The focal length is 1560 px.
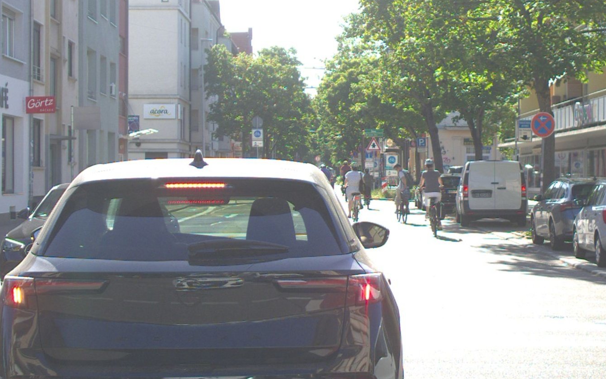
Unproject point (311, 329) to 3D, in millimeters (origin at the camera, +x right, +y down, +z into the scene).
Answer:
(35, 557, 6228)

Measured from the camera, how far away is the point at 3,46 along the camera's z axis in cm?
3830

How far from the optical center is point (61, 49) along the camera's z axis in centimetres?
4733

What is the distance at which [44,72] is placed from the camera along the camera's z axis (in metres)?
43.8

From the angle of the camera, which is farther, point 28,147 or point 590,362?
point 28,147

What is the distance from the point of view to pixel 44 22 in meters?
43.8

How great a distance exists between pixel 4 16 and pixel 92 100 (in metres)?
15.6

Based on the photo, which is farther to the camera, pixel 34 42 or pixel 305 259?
pixel 34 42

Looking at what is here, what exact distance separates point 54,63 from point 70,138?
3206 millimetres

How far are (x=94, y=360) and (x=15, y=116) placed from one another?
34.4 meters

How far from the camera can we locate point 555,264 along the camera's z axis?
27.9m

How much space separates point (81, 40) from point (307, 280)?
4635 centimetres

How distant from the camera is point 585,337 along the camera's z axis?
14.1 m

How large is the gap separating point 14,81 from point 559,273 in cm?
1922

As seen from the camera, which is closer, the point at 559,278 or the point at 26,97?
the point at 559,278

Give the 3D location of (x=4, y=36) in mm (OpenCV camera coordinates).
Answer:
(-7373, -3756, 38408)

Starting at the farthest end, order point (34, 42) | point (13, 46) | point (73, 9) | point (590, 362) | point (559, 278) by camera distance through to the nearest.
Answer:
point (73, 9), point (34, 42), point (13, 46), point (559, 278), point (590, 362)

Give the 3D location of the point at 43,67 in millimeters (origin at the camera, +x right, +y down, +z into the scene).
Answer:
(-7289, -3408, 43801)

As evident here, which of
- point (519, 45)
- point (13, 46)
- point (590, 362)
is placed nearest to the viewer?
point (590, 362)

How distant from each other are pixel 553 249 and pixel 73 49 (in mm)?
22611

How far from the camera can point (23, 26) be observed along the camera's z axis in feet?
139

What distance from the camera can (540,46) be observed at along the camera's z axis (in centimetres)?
3646

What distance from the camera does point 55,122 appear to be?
154 feet
